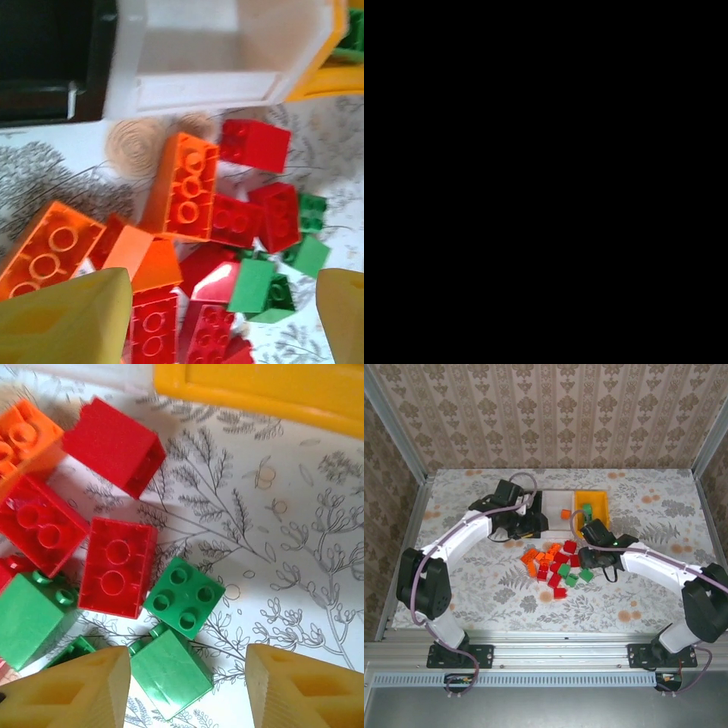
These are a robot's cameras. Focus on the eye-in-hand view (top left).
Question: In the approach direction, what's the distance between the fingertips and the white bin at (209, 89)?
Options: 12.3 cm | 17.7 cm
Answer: 12.3 cm

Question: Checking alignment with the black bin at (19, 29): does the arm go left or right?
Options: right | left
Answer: left

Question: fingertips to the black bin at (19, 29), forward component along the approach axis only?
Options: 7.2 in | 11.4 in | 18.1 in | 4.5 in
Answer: 4.5 in

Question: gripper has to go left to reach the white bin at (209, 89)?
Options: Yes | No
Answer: Yes

